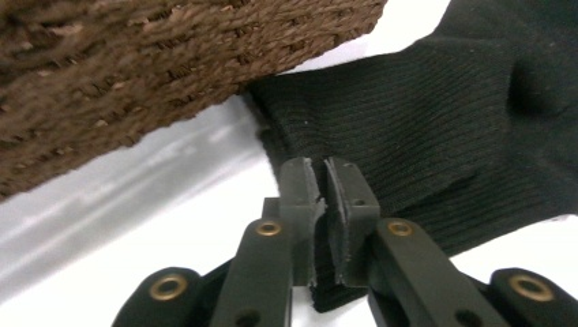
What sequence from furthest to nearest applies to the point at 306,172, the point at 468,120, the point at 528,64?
the point at 528,64
the point at 468,120
the point at 306,172

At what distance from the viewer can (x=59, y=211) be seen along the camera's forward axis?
107 millimetres

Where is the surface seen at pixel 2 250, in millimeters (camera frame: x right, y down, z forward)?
(-98, 30, 101)

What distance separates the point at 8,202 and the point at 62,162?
2.7 cm

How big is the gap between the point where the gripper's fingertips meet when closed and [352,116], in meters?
0.029

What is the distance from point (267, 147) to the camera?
0.127 meters

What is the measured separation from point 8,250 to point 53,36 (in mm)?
78

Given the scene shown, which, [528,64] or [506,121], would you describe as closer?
[506,121]

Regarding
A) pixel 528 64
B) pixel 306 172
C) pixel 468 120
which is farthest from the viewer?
pixel 528 64

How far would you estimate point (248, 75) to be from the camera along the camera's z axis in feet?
0.396

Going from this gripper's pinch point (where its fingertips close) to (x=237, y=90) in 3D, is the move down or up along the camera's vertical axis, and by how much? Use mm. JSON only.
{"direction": "up", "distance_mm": 39}

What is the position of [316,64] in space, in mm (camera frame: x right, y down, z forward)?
(13, -49, 146)

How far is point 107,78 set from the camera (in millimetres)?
92

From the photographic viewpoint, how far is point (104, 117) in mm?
98

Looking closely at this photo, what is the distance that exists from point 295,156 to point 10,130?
83 millimetres

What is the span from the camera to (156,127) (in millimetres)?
115

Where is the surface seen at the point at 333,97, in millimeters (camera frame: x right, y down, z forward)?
(17, -26, 115)

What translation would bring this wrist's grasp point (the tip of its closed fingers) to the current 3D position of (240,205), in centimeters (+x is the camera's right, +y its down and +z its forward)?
(-2.9, 0.9, 0.4)

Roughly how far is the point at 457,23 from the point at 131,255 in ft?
0.663

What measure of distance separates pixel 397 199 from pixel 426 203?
0.012m

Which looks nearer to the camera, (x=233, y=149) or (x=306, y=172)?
(x=306, y=172)

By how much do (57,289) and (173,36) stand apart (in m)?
0.093

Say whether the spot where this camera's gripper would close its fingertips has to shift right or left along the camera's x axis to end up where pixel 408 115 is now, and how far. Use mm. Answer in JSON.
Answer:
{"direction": "right", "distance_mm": 37}

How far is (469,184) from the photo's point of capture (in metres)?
0.106

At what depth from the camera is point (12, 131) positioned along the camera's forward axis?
84mm

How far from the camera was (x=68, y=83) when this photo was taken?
0.085m

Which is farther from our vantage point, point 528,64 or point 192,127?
point 528,64
